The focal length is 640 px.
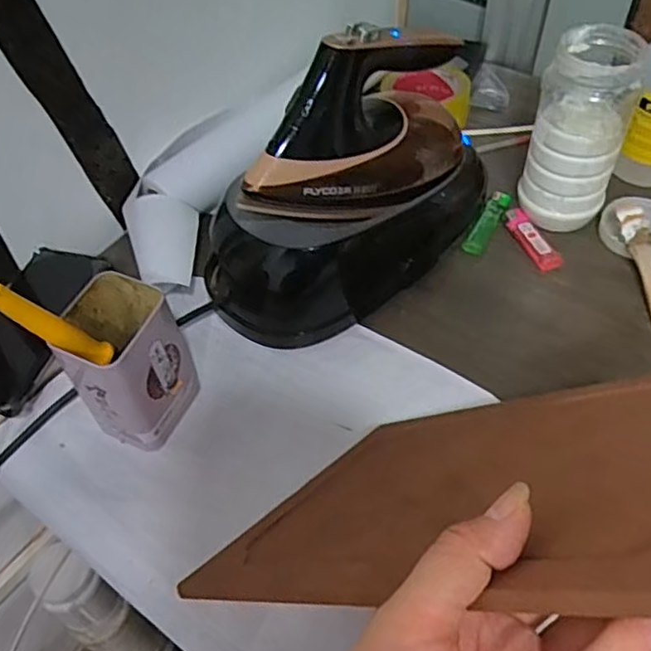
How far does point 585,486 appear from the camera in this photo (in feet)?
0.784

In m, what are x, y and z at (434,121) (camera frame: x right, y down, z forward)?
(0.101, -0.189, 0.590)

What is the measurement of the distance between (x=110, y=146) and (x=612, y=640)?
56.7 centimetres

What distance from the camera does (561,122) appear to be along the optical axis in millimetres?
528

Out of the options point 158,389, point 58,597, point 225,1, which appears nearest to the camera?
point 158,389

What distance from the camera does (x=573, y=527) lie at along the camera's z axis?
21.2 cm

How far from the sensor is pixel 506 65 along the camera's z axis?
79.5 centimetres

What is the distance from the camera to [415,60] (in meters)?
0.531

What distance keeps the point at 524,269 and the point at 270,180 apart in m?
0.254

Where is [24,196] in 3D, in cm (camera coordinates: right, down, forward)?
(-26.3, -11.3, 55.8)

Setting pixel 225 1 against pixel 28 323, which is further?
pixel 225 1

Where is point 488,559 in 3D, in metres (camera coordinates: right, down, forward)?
(0.050, 0.071, 0.195)

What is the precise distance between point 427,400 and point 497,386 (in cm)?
6.6

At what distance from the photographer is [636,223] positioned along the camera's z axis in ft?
1.891

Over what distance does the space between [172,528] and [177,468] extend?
0.152 ft

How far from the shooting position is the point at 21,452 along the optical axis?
1.612 ft

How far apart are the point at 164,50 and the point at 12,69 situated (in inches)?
5.92

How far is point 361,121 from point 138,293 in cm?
21.6

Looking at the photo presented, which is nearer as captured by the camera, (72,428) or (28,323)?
(28,323)

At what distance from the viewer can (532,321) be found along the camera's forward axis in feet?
1.819

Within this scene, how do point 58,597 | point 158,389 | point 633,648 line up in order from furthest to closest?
point 58,597, point 158,389, point 633,648

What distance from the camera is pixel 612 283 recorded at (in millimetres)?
567

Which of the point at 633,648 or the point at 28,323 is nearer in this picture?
the point at 633,648
